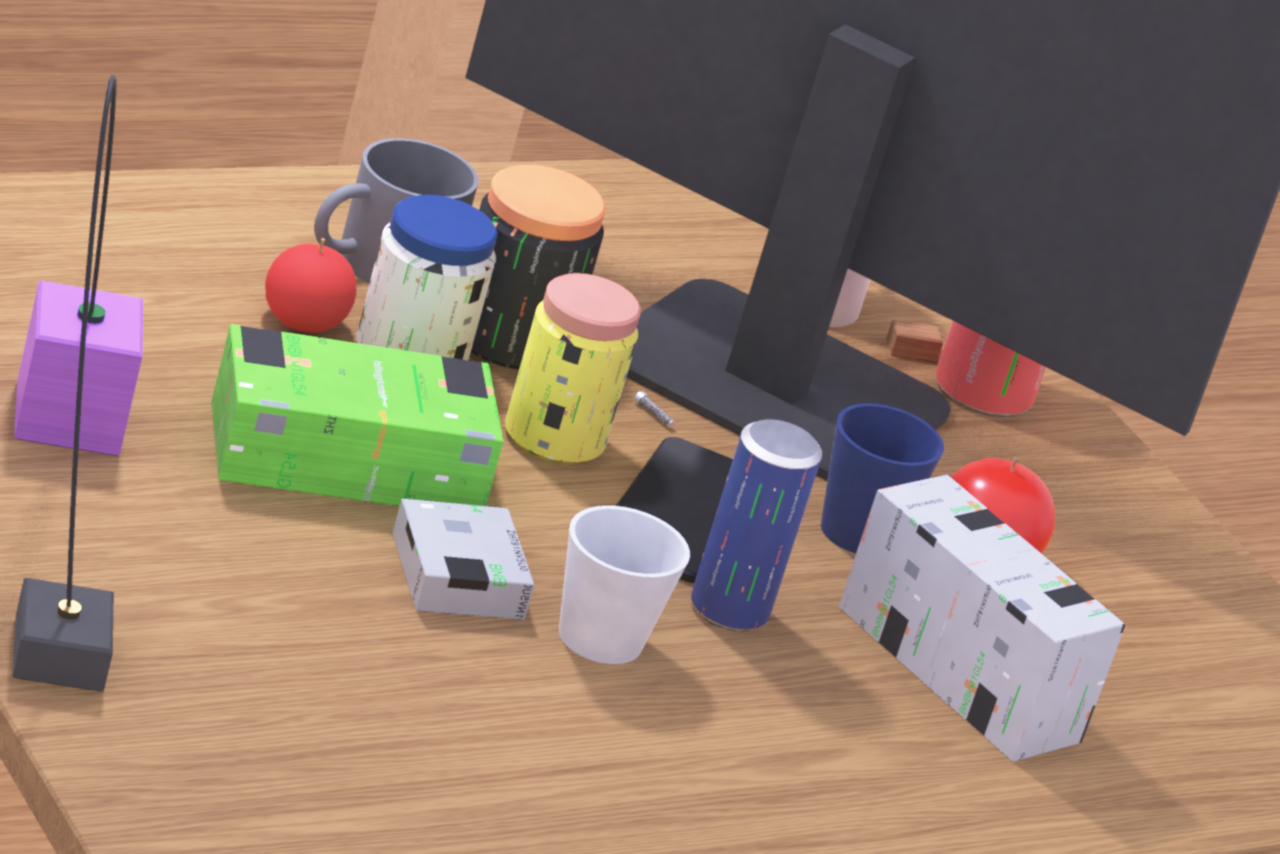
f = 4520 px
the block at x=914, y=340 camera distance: 3.26 metres.
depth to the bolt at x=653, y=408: 3.10 metres.
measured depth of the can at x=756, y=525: 2.86 metres.
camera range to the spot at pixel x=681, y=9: 3.11 metres.
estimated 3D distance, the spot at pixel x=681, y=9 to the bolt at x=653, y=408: 0.28 metres.
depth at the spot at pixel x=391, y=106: 4.81 metres.
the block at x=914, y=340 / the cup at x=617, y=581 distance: 0.55 metres.
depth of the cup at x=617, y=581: 2.79 metres.
